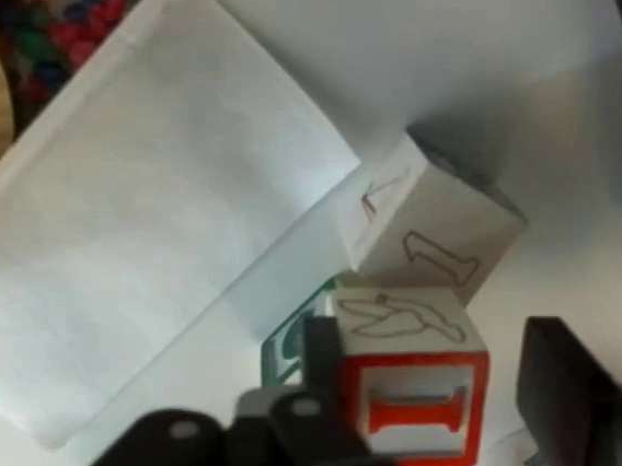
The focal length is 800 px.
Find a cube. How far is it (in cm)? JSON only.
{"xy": [429, 225], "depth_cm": 17.9}
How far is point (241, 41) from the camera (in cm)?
18.7
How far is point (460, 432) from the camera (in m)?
0.163
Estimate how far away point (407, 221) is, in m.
0.179
